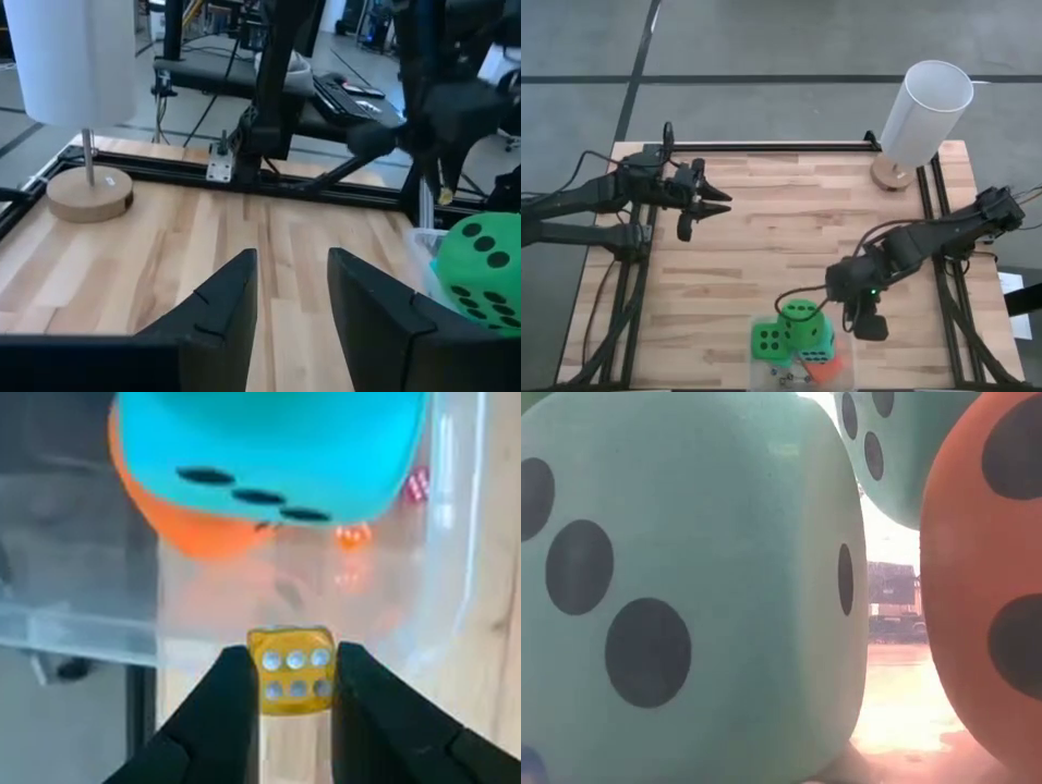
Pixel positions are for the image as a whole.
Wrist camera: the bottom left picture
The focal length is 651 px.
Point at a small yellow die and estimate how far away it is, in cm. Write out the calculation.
Position in the image: (289, 671)
Edge pixels: (290, 630), (293, 716)
Apparent span = √((293 − 290)² + (716 − 630)²) = 86 px
Physical span ≈ 1.4 cm
Distance from the camera = focal length × physical span / apparent span = 651 × 1.4 / 86 = 10.6 cm
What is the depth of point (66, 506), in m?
0.285
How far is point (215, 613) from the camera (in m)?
0.359
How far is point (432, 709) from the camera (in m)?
0.080
